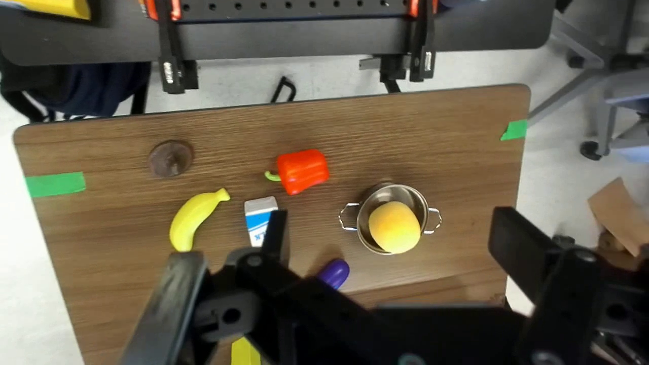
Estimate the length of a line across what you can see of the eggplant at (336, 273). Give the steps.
Real size ≈ 3.7 cm
Endpoints: (325, 264), (345, 281)
Size in pixels = √((345 - 325)² + (281 - 264)²) = 26 px
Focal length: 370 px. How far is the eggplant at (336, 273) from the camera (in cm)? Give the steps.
Distance from the camera = focal length · real size / size in pixels = 370 · 3.7 / 26 = 52.7 cm
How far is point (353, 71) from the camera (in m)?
1.101
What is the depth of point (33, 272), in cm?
115.9
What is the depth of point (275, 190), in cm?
47.6
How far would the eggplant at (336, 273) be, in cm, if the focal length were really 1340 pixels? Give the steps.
Distance from the camera = focal length · real size / size in pixels = 1340 · 3.7 / 26 = 190.7 cm
